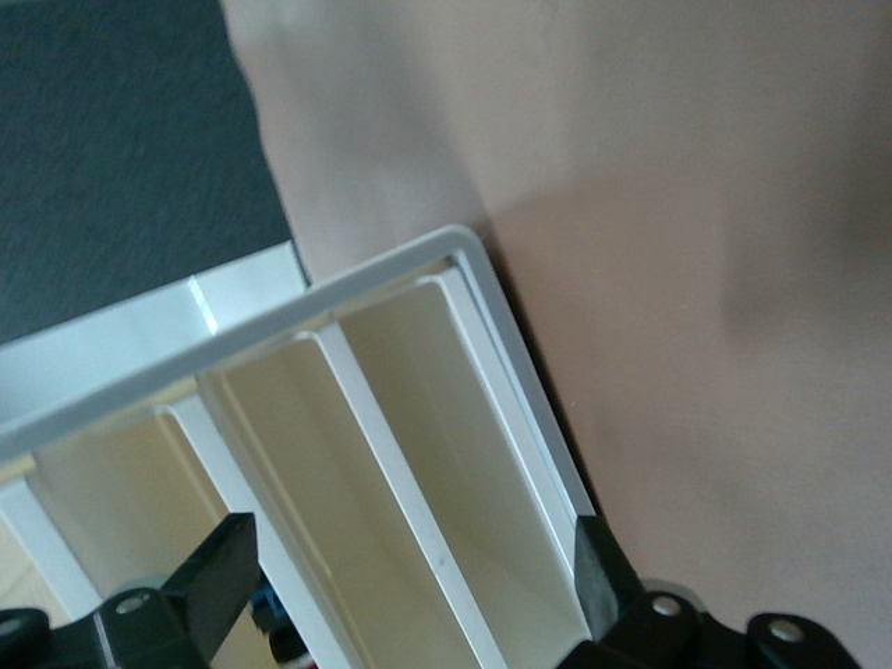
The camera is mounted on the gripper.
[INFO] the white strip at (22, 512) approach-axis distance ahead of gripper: 3.7 cm
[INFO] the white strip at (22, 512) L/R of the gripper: Left
